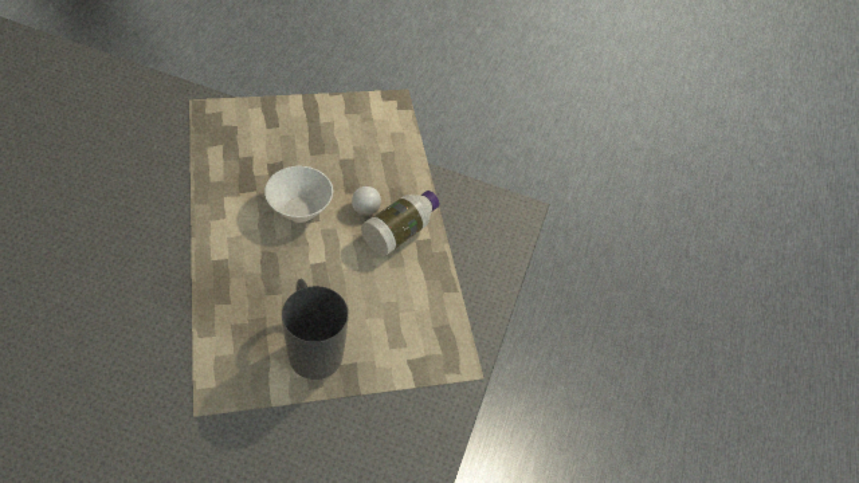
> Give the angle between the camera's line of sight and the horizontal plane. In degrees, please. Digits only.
52
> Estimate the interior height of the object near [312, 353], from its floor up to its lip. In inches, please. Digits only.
4
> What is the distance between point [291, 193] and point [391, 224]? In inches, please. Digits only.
7
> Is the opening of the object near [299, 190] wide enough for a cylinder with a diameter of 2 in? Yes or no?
Yes
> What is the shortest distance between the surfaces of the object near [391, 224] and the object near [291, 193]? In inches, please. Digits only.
2
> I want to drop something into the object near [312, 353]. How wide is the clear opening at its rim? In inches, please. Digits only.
3
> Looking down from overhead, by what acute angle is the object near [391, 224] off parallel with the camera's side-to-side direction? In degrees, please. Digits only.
45
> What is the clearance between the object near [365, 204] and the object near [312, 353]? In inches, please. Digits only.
7
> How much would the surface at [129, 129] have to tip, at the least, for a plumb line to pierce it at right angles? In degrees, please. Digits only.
0
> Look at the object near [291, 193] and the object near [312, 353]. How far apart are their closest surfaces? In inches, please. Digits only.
5
